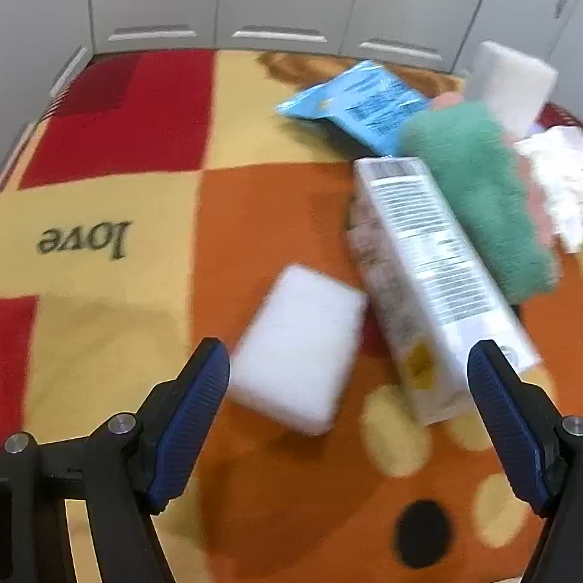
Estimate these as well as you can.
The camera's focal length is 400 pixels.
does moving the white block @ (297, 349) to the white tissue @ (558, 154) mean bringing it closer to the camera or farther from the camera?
farther
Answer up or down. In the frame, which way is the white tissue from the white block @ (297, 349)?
up
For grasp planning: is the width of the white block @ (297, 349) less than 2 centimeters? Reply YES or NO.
NO
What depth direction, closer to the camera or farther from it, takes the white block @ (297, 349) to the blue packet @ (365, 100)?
farther
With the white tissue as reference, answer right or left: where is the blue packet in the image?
left
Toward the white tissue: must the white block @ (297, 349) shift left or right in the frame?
right
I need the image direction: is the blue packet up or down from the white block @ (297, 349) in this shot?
up
